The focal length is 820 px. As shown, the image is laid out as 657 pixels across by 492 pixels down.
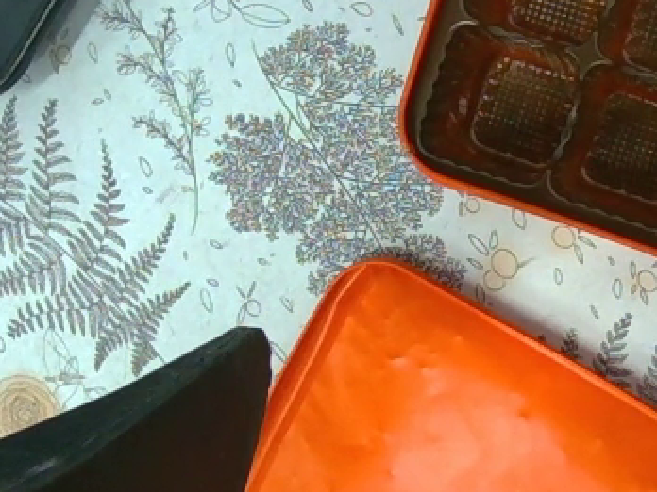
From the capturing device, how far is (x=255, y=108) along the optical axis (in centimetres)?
33.1

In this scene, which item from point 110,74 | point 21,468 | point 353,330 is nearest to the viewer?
point 21,468

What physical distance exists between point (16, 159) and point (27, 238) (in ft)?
0.111

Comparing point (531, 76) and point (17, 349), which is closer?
point (531, 76)

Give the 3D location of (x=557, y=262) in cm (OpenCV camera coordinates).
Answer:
(8.3, 0.6, 28.8)

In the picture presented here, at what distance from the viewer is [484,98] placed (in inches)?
11.18

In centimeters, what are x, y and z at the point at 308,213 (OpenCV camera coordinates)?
(-0.6, -1.3, 32.7)

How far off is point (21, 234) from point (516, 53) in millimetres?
229

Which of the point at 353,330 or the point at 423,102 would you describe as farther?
the point at 353,330

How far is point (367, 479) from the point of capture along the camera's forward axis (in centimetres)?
32.4

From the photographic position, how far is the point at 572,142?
0.892 ft

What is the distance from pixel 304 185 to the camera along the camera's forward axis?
32.6 centimetres

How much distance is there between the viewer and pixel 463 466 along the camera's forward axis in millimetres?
307

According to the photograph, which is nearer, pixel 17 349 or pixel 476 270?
pixel 476 270

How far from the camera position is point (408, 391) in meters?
0.313

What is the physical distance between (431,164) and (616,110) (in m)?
0.074

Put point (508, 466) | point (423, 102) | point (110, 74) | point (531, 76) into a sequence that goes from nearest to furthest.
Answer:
1. point (423, 102)
2. point (531, 76)
3. point (508, 466)
4. point (110, 74)

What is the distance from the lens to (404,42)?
0.303 meters

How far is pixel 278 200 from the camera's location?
33.1cm

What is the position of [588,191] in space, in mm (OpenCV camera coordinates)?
(89, -19, 269)

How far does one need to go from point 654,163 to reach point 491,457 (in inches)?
4.91

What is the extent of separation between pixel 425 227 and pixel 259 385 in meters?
0.167

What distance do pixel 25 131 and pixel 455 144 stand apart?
19.6 cm
